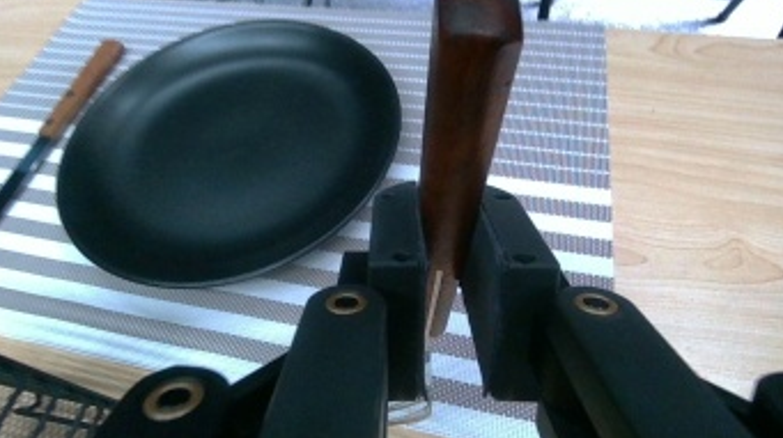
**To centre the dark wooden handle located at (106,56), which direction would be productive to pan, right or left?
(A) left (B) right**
(A) left

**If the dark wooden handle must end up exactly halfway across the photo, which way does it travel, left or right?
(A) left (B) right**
(B) right

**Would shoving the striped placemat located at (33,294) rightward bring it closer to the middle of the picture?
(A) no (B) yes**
(B) yes

